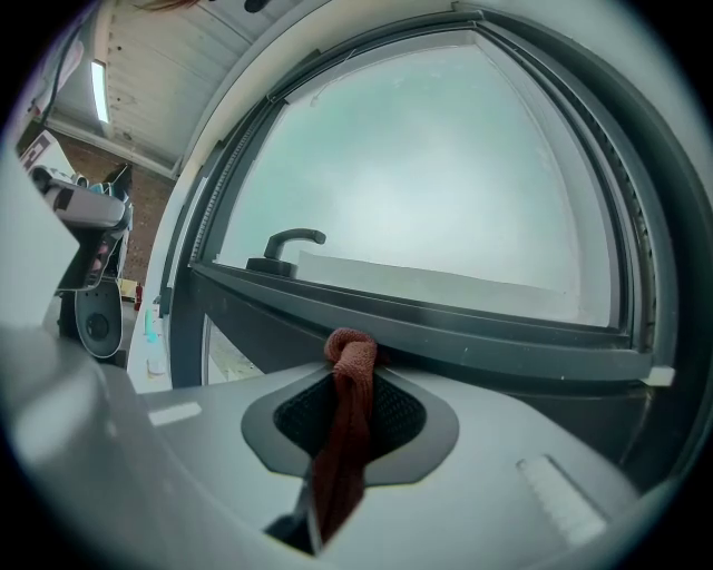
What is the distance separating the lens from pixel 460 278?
15.0cm

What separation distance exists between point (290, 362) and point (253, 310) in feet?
0.275

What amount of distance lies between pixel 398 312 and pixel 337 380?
0.185 ft

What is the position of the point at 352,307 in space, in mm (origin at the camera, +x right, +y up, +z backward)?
(-3, -21, -123)

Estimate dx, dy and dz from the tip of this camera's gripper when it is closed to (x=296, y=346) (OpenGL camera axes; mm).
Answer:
(-43, -4, -26)

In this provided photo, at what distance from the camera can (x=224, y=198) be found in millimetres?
443

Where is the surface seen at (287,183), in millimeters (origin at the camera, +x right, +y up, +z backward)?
(-150, 213, -328)

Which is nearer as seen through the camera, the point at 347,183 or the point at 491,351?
the point at 491,351

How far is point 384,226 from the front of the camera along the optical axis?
19.8cm

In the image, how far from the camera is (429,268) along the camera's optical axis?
0.544 feet

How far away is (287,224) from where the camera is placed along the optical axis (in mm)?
291

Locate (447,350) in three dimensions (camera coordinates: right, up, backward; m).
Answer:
(0.044, -0.034, -0.072)

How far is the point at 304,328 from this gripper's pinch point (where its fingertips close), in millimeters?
45

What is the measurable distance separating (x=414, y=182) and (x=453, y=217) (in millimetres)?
70

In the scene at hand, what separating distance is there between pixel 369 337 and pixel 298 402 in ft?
0.191

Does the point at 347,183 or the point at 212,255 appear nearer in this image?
the point at 347,183

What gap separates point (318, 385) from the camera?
71 mm

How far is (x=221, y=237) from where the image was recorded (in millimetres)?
460

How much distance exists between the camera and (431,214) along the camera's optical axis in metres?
0.174

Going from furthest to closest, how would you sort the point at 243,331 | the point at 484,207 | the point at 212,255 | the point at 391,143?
1. the point at 212,255
2. the point at 391,143
3. the point at 243,331
4. the point at 484,207

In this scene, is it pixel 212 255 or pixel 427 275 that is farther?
pixel 212 255

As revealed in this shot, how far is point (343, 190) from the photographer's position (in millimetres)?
241

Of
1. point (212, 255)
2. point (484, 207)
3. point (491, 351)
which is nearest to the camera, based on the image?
point (491, 351)

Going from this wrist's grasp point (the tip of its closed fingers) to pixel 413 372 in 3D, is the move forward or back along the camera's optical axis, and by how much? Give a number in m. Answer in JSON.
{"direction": "back", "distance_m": 0.026}

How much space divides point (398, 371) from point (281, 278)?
15.7 cm

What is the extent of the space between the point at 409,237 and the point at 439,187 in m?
0.074

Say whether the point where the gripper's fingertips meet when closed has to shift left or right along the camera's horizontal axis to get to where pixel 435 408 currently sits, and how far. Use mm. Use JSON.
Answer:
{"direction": "right", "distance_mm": 36}
